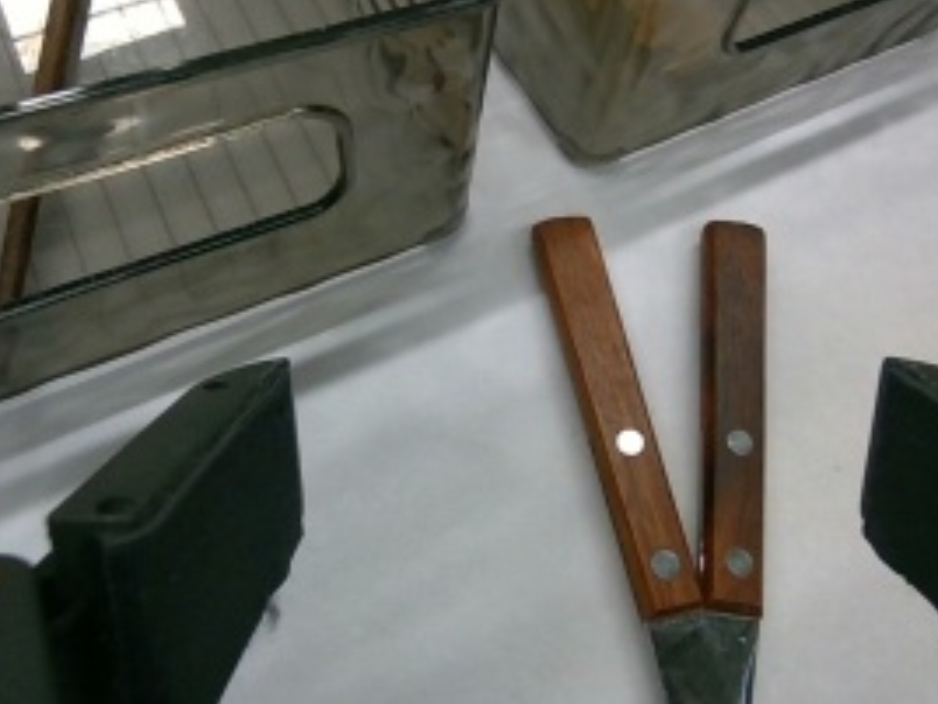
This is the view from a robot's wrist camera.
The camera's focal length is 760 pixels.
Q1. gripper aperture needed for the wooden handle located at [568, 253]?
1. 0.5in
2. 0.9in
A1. 1

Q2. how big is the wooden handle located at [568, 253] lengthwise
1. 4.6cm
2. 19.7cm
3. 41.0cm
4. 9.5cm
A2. 4

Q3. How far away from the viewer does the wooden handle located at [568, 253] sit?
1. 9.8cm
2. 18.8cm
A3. 2

